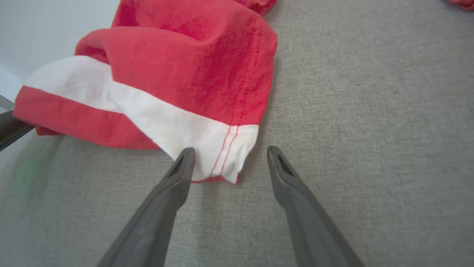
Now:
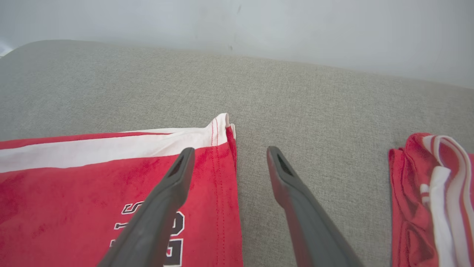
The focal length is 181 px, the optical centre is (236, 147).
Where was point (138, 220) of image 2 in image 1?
on the gripper
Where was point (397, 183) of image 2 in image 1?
out of view
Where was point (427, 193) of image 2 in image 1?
out of view
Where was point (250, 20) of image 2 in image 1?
out of view
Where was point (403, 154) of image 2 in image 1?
out of view
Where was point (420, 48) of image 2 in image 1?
out of view
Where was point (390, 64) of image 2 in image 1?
out of view
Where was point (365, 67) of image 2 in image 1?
out of view
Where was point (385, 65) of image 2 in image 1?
out of view
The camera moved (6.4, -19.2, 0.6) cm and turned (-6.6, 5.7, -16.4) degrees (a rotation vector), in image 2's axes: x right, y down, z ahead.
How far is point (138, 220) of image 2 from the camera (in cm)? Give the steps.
Same point in image 1: it moves with the camera, so can't triangulate
Depth by eye ≈ 6.4 cm
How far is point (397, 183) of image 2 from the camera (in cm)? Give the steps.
Same point in image 1: out of view, so can't triangulate
Depth by eye ≈ 15.9 cm
